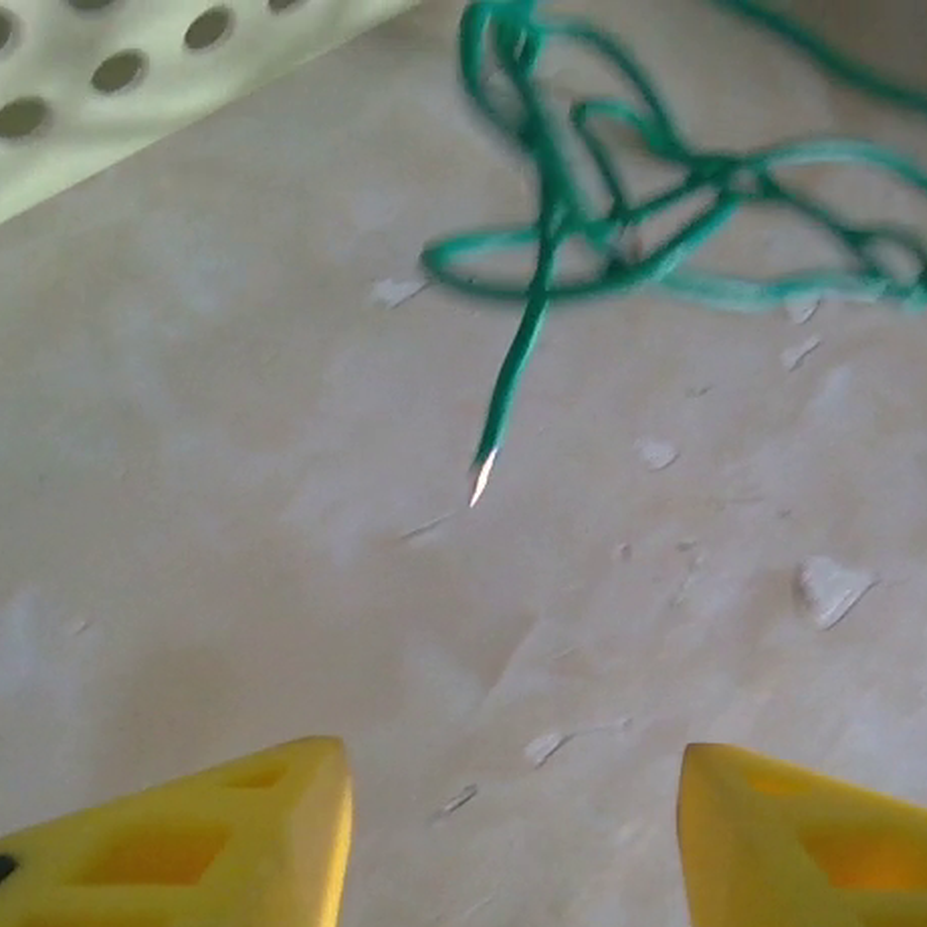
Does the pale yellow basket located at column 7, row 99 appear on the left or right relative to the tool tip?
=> left
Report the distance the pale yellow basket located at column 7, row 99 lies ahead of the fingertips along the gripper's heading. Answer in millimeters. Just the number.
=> 42
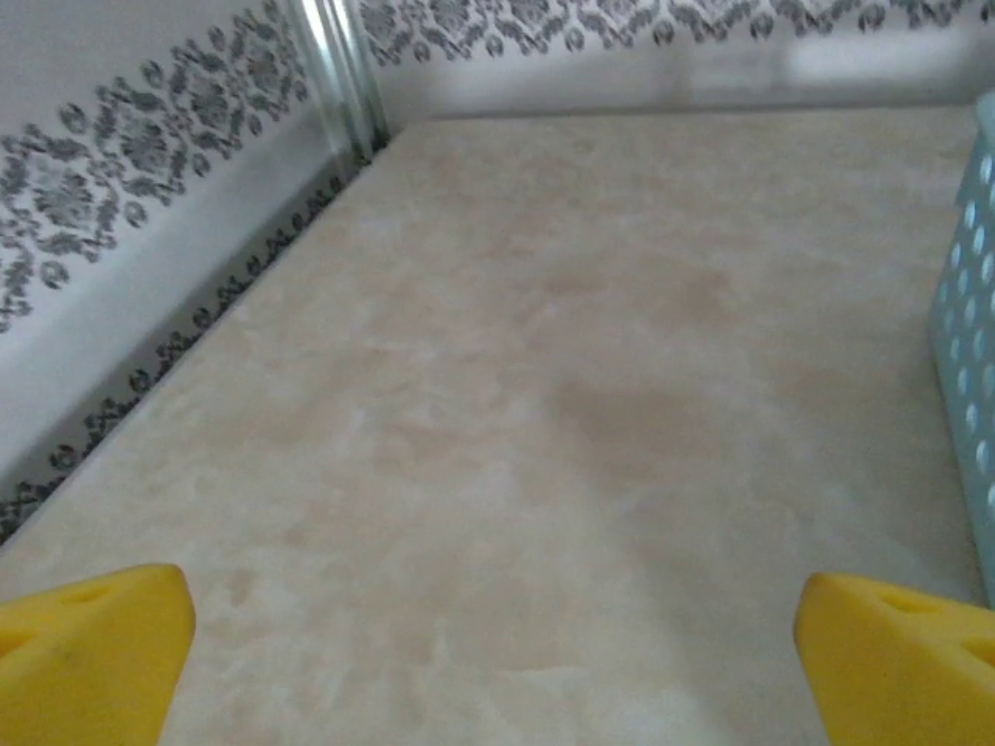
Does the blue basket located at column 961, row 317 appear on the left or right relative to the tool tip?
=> right
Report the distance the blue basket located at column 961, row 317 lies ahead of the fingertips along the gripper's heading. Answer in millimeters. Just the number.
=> 114
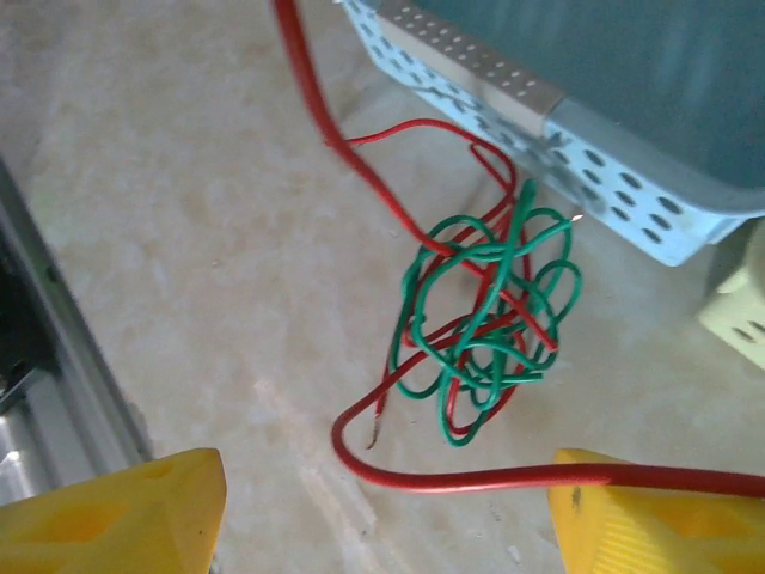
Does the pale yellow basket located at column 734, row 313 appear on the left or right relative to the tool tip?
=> right
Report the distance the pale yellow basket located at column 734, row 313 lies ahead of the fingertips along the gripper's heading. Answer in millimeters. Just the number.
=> 69
